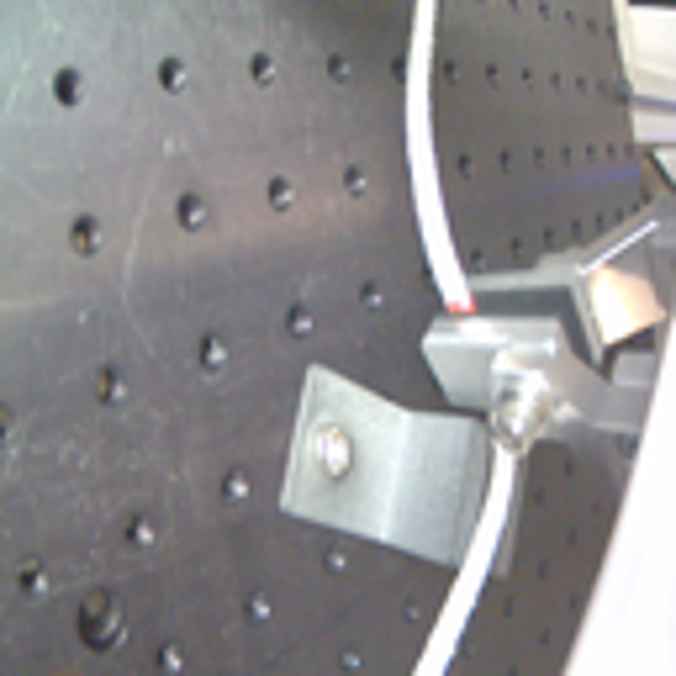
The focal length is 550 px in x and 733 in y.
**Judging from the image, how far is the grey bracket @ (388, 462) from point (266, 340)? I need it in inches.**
1.8

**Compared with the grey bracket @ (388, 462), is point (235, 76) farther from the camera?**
Nope

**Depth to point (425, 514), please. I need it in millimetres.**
142

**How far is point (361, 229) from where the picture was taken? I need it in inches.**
5.9

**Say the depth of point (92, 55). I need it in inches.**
4.2

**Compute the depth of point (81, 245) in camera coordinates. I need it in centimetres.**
11.3

